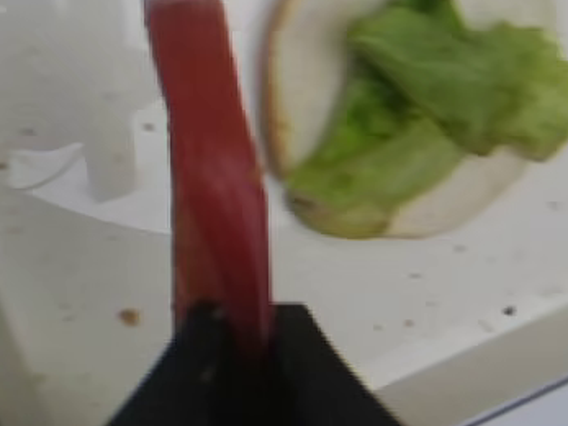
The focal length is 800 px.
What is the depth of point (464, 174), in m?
0.24
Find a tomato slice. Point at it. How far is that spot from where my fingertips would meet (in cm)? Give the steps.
Where the fingertips would meet: pixel (250, 362), depth ≈ 12.1 cm
Tomato slice: pixel (218, 185), depth ≈ 10.7 cm
Forward = object depth - fingertip depth = 10.7 - 12.1 = -1.4 cm
Right of the fingertips ≈ -0.4 cm
Down from the fingertips ≈ -2.7 cm
Distance = √(forward² + right² + down²) = √((-1.4)² + (-0.4)² + (-2.7)²) = 3.1 cm
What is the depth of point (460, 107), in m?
0.22
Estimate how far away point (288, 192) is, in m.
0.24
